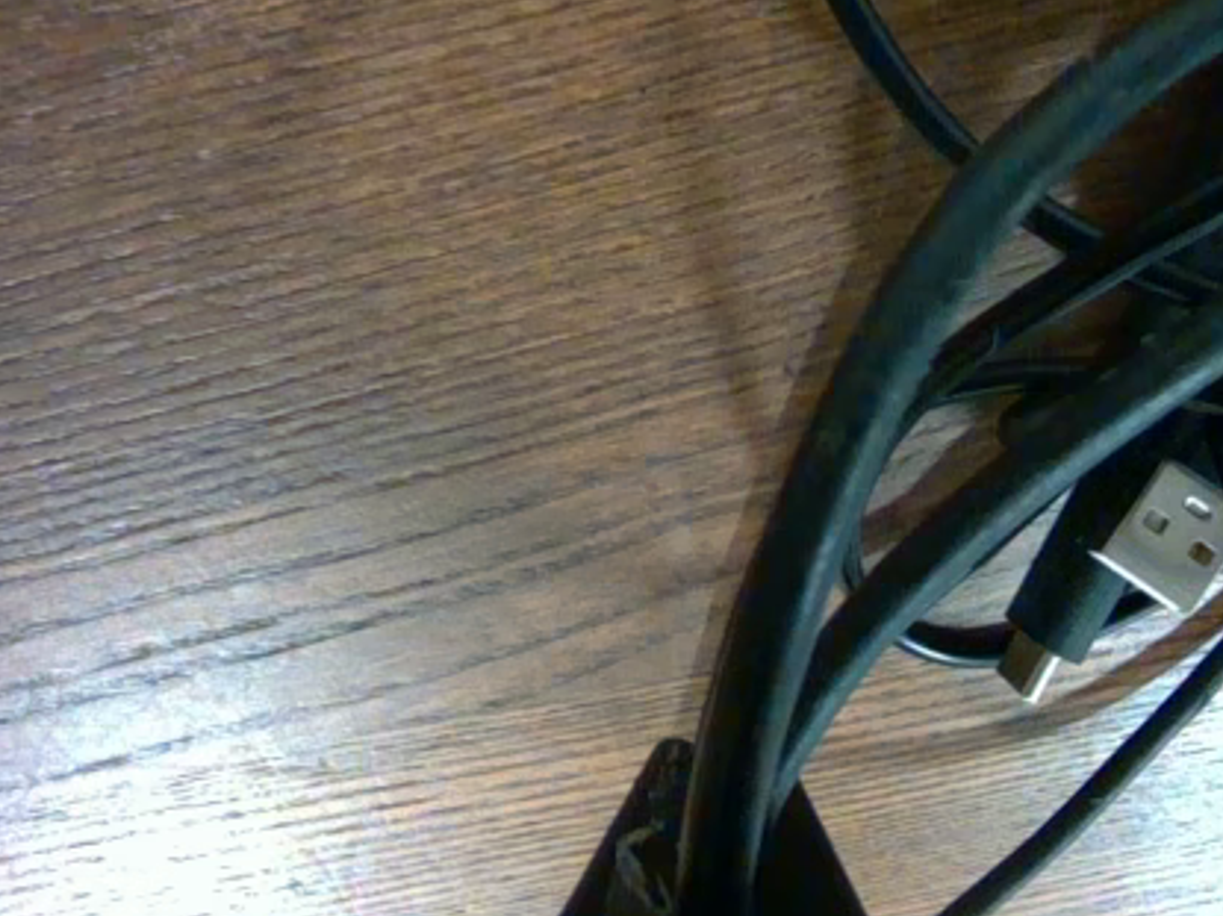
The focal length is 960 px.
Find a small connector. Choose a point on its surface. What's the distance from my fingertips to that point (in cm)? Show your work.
Where the fingertips would meet: pixel (732, 794), depth: about 9.5 cm
Small connector: pixel (1174, 540), depth: about 11.1 cm
Ahead = object depth - fingertip depth = 11.1 - 9.5 = 1.6 cm
Right of the fingertips: about 5.1 cm
Down from the fingertips: about -2.4 cm
Straight-line distance = sqrt(ahead^2 + right^2 + down^2) = sqrt(1.6^2 + 5.1^2 + (-2.4)^2) = 5.9 cm
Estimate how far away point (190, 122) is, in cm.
9.5
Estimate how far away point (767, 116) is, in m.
0.100
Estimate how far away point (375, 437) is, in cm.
11.0
